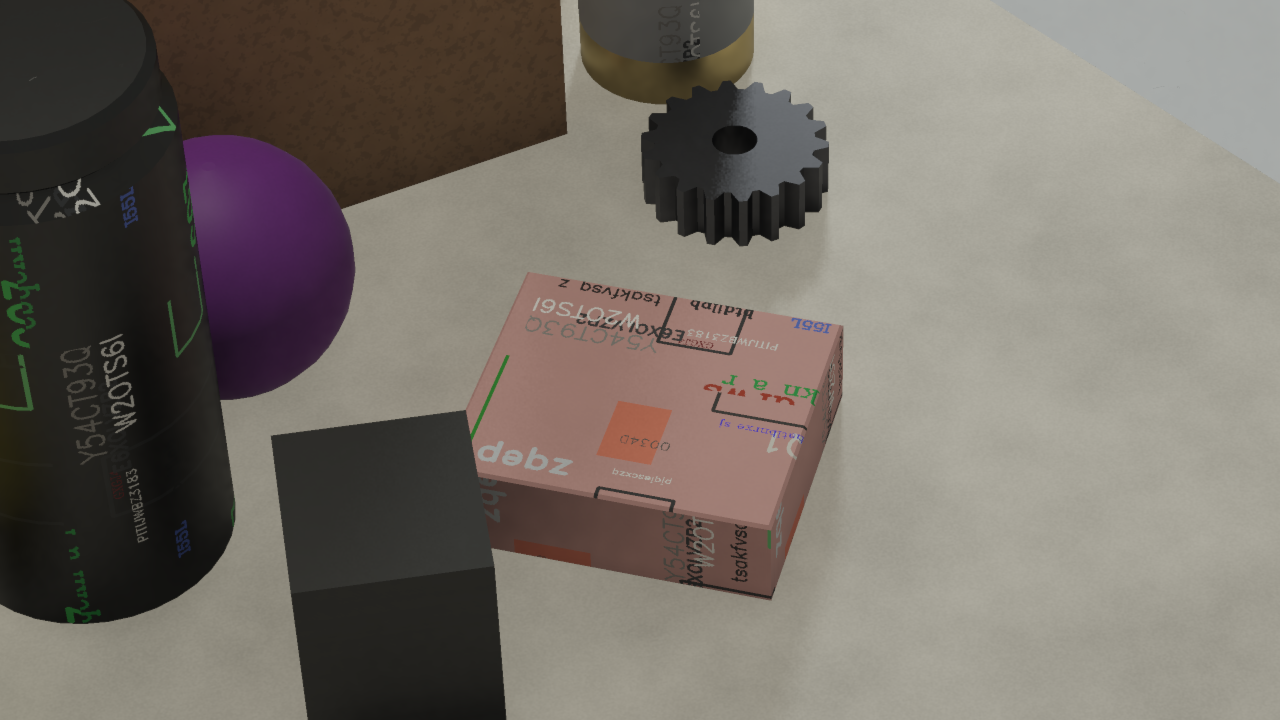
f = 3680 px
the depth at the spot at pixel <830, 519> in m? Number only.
0.916
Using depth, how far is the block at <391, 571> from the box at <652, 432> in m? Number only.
0.097
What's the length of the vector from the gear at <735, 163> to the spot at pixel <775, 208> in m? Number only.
0.018
